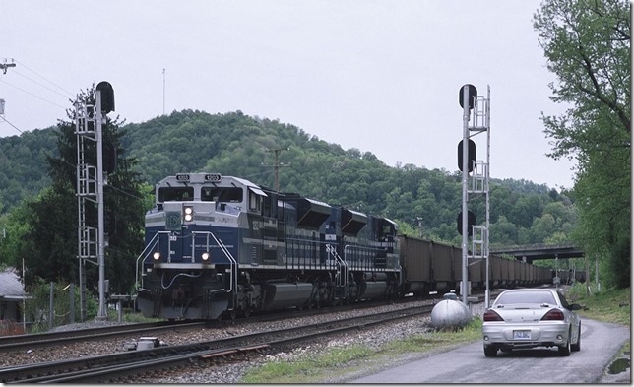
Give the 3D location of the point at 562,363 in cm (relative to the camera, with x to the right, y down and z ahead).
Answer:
(431, 299, 1666)

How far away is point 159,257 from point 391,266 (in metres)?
20.9

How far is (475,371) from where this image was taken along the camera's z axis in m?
15.6

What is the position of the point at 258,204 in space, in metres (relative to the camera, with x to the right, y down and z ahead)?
(-1.83, 0.34, 29.72)

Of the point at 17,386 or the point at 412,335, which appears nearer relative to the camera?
the point at 17,386

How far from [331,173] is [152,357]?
56.6 m

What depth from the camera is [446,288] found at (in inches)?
2389

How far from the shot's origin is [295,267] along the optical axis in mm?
33562

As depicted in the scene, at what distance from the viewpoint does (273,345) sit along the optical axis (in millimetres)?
20312

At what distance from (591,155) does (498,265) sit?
30233mm

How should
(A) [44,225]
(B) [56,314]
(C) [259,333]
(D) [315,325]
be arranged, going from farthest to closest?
1. (A) [44,225]
2. (B) [56,314]
3. (D) [315,325]
4. (C) [259,333]

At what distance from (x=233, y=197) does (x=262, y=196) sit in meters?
1.61

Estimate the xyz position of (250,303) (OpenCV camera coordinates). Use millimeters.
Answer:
(-2055, 3410, 29359)

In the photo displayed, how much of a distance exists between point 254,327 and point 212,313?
1.39 meters

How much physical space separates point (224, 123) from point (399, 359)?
39783mm

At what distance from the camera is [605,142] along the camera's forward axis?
42094 millimetres

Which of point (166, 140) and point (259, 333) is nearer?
point (259, 333)

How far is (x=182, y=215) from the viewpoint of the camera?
27.9 meters

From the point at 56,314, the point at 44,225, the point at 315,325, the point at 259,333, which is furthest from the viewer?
the point at 44,225

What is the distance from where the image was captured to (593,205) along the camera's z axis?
5138 centimetres

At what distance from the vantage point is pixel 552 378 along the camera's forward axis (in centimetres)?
1437

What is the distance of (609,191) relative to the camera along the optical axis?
4547cm

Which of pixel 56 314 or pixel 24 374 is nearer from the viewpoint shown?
pixel 24 374
